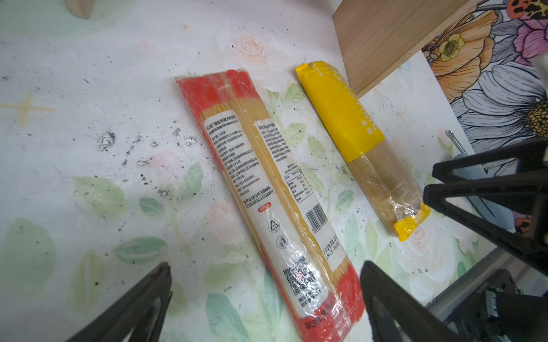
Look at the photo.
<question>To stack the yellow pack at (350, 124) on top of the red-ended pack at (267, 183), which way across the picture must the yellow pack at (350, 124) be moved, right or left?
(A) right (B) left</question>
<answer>B</answer>
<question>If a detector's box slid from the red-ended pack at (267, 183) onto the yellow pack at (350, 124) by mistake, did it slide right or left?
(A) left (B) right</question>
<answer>B</answer>
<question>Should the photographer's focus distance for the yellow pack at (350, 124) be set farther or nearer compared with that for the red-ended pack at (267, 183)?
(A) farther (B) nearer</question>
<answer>A</answer>
